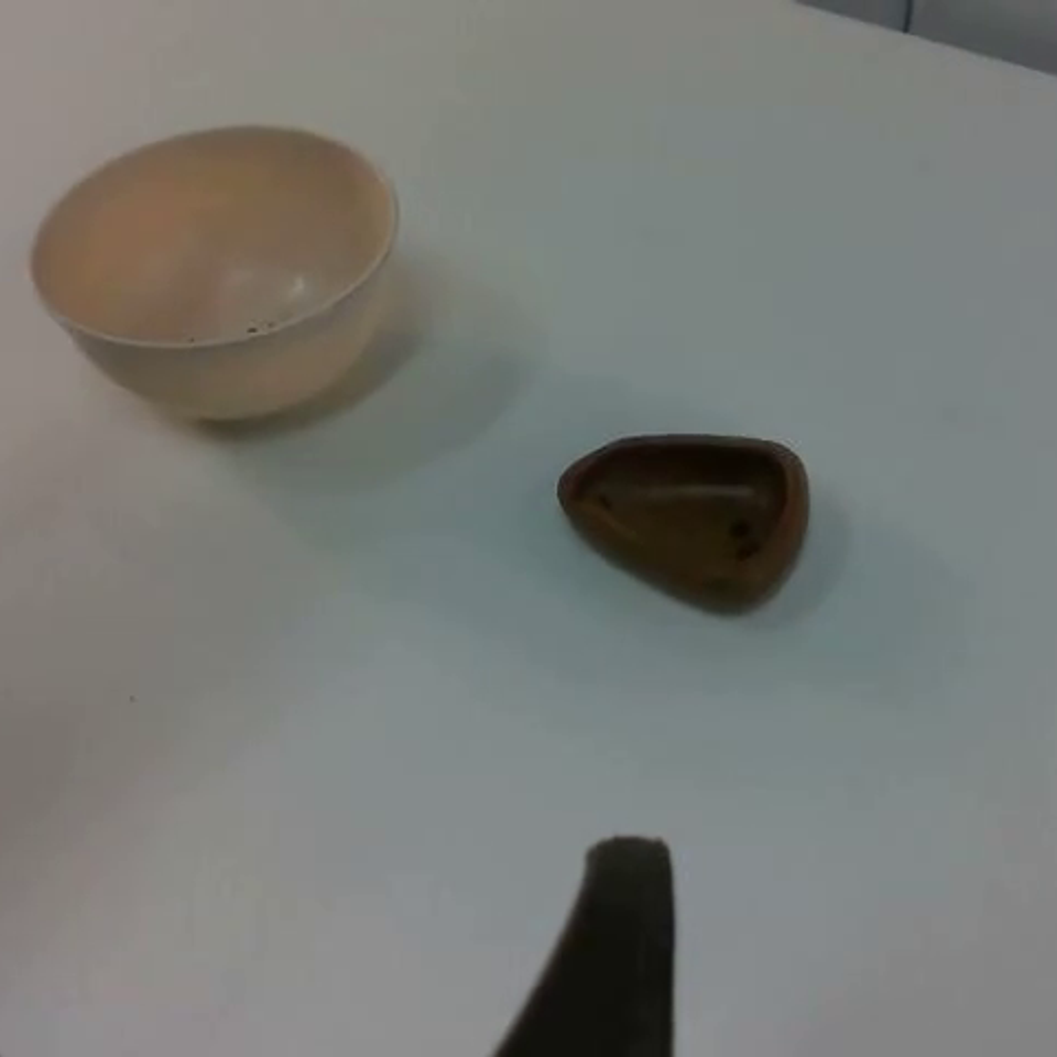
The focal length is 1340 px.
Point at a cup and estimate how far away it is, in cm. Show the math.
Position in the image: (692, 516)
Endpoints: (567, 516), (807, 529)
Size in pixels = sqrt((807 - 567)^2 + (529 - 516)^2) = 240 px
Physical size ≈ 8.9 cm
Depth = focal length * physical size / size in pixels = 1340 * 8.9 / 240 = 49.7 cm
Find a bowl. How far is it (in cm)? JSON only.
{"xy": [219, 267], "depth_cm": 59.8}
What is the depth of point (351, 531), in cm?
51.9
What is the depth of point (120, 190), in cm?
56.5
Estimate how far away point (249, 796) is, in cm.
44.3
